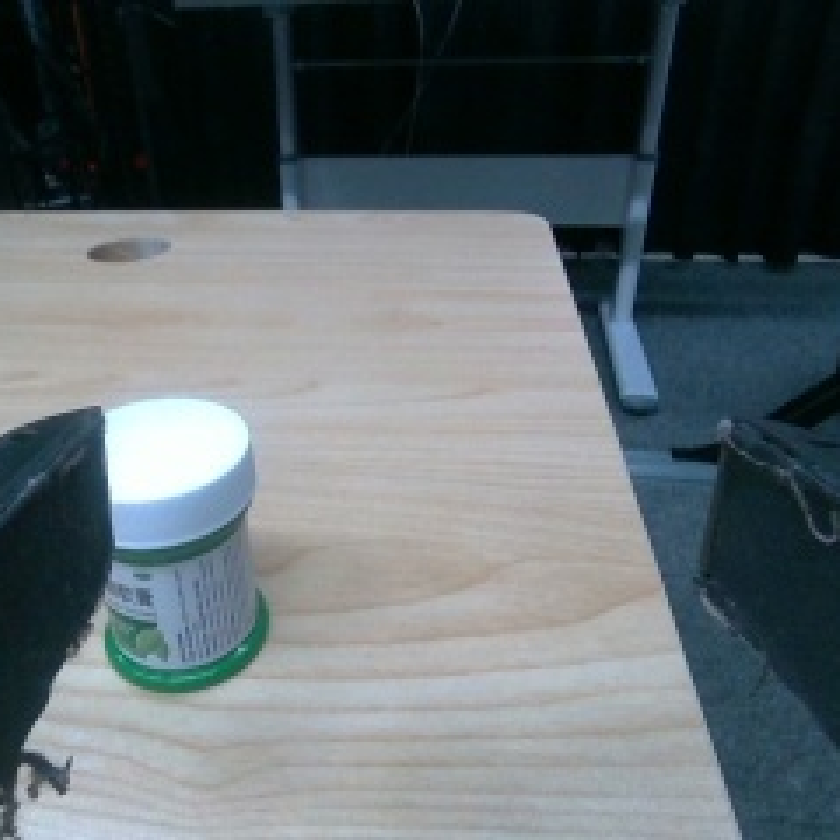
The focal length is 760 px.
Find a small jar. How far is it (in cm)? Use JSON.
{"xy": [190, 617], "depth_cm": 16.3}
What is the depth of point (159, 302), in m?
0.38
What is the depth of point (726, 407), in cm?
138.5
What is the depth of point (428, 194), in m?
1.53
